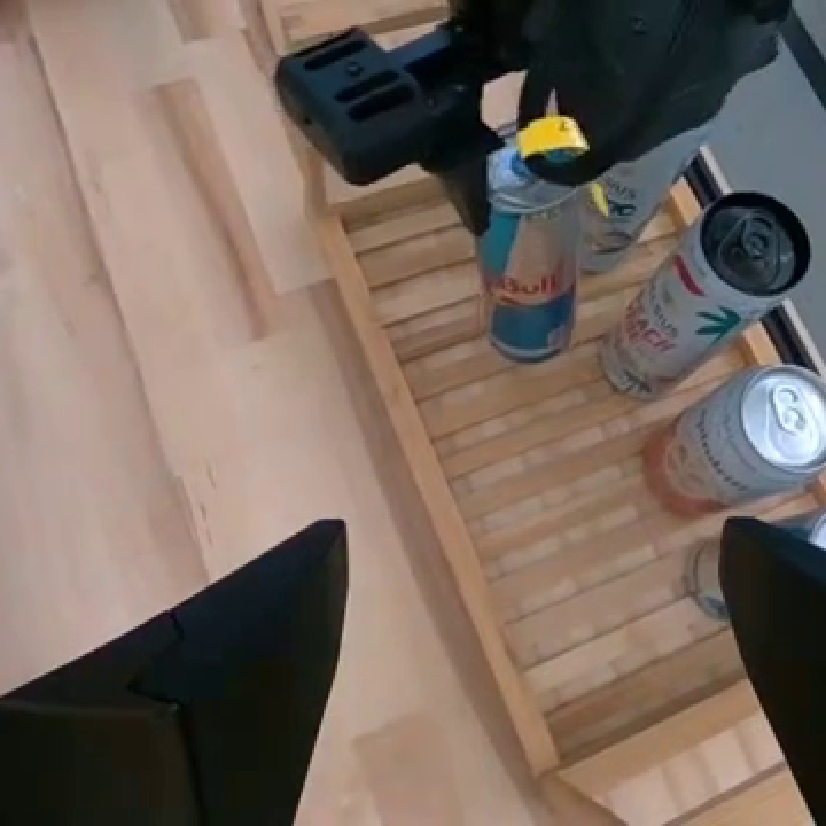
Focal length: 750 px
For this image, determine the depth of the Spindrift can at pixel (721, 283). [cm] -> About 34.3 centimetres from the camera.
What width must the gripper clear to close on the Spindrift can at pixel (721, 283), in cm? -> It measures about 5.0 centimetres.
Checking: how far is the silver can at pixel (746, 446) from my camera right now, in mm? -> Roughly 359 millimetres from the viewpoint.
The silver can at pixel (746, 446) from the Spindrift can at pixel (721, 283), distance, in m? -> I get 0.079 metres.
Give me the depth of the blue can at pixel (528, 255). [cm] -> Maybe 34.6 centimetres.
